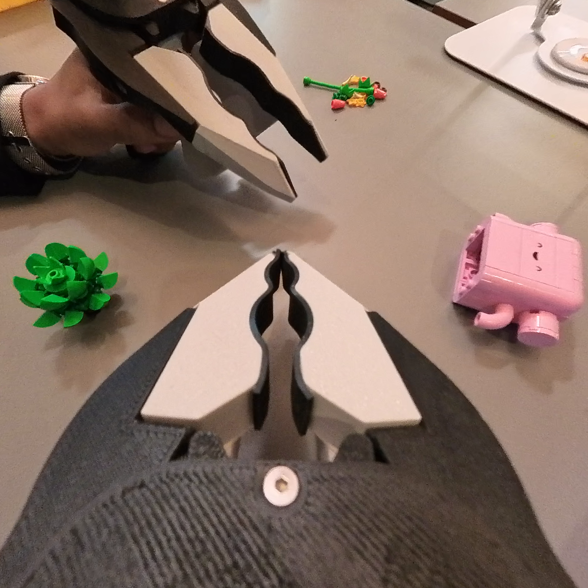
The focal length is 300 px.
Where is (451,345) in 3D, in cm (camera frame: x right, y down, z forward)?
(8.8, 2.8, 17.3)

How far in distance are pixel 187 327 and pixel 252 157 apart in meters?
0.11

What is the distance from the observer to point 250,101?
0.18 meters

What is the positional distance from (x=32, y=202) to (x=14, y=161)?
3.0 centimetres

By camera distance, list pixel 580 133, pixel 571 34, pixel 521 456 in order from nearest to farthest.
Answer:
pixel 521 456
pixel 580 133
pixel 571 34

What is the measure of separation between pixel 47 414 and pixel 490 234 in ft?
0.82

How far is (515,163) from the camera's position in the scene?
0.24 meters

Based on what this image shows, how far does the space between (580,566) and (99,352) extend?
244mm

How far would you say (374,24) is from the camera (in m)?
0.34

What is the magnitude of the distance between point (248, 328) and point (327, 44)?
1.211ft

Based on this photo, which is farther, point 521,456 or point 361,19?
point 361,19

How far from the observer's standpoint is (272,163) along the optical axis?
0.16 meters

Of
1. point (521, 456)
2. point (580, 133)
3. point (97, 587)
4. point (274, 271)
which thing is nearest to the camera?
point (97, 587)

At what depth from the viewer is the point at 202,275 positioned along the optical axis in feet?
0.62

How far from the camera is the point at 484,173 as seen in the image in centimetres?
23.1

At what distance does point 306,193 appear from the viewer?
222mm

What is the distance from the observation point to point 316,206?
21.6 centimetres

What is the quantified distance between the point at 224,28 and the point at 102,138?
0.10 m

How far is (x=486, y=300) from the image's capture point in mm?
165

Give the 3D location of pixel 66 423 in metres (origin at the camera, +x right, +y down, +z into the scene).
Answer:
(-0.117, 0.066, 0.152)

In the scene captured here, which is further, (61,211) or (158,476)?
(61,211)

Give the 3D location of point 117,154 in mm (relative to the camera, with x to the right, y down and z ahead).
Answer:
(-150, -119, 240)
